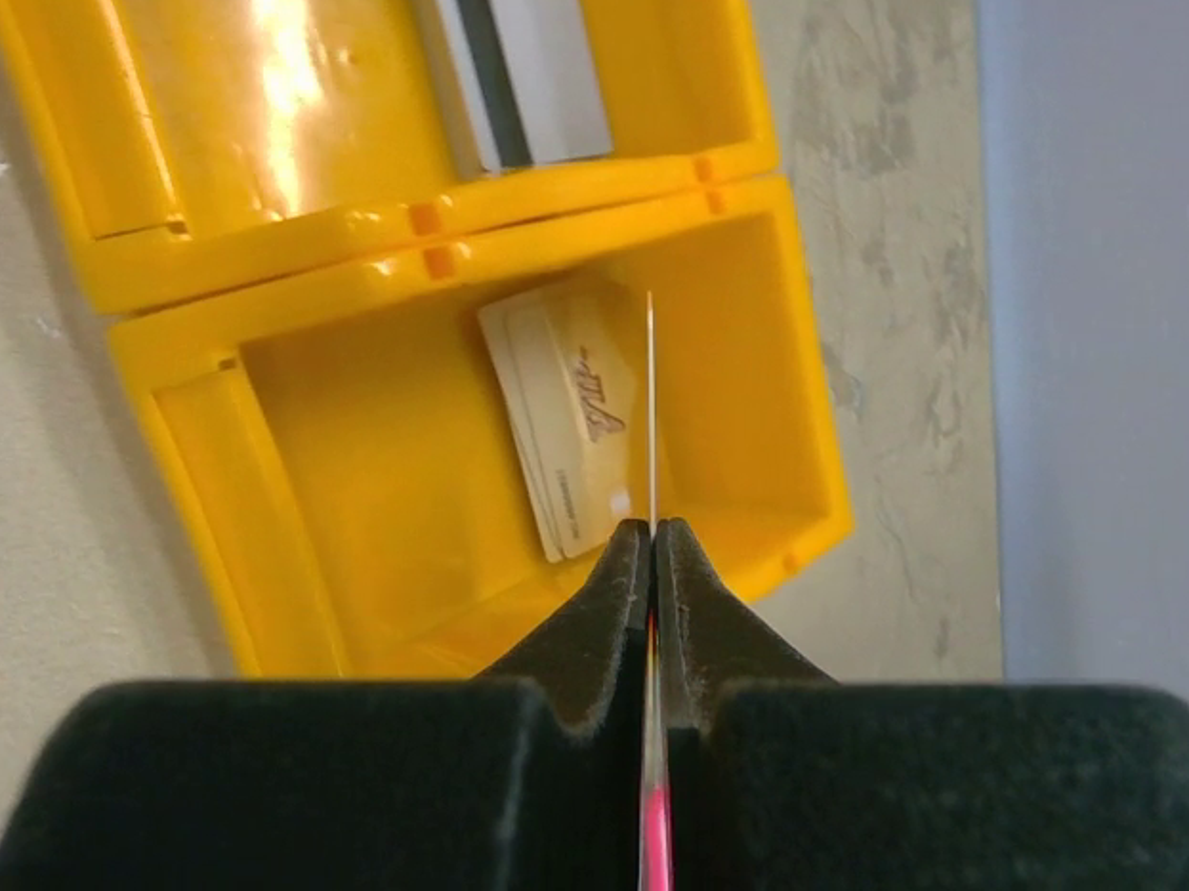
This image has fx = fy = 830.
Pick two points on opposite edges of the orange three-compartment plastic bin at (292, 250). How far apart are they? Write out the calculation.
Actual size ~ 17.8 cm
Edges: (113, 350), (786, 194)
Size in pixels = sqrt((786 - 113)**2 + (350 - 194)**2) = 691 px
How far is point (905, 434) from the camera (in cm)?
43.9
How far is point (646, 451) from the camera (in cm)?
30.4
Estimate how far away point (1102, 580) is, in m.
0.497
